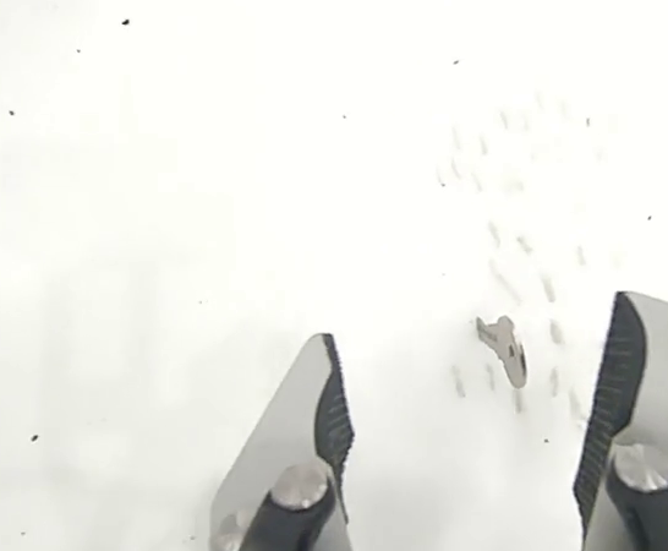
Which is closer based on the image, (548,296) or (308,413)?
(308,413)

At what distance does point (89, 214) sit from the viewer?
0.194 meters

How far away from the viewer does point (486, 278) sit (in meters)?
0.171

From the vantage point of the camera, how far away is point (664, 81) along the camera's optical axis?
0.187 metres

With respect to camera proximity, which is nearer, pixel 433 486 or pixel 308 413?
pixel 308 413

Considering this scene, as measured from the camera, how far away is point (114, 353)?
0.179 metres

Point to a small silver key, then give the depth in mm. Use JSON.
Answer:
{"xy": [510, 352], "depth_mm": 163}

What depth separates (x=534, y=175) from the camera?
0.180 metres

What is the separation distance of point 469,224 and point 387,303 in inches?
1.38

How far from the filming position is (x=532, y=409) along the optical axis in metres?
0.158

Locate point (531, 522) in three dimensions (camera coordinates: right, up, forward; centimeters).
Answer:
(5.5, -6.6, 14.9)

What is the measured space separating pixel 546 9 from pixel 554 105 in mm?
38

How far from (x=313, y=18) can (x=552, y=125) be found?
0.087 meters

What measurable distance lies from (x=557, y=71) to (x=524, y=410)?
11.3cm

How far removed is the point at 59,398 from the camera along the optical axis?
17.7 centimetres

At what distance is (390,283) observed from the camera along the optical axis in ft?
0.572

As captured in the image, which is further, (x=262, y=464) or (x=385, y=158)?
(x=385, y=158)

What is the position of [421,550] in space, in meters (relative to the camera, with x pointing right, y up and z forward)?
(0.024, -0.073, 0.150)
